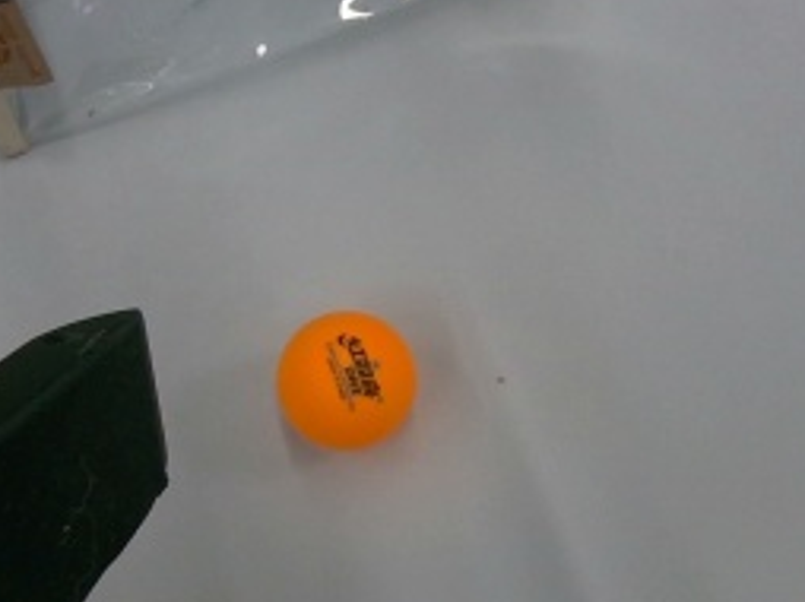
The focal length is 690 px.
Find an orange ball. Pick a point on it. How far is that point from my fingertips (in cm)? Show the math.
Where the fingertips would meet: at (503, 385), depth ≈ 11.2 cm
Orange ball: at (343, 365), depth ≈ 18.3 cm
Forward = object depth - fingertip depth = 18.3 - 11.2 = 7.1 cm
Right of the fingertips ≈ -3.7 cm
Down from the fingertips ≈ -0.1 cm
Total distance = √(forward² + right² + down²) = √(7.1² + (-3.7)² + (-0.1)²) = 8.0 cm
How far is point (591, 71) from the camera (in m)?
0.261
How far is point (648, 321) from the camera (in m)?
0.227
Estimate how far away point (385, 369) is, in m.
0.186
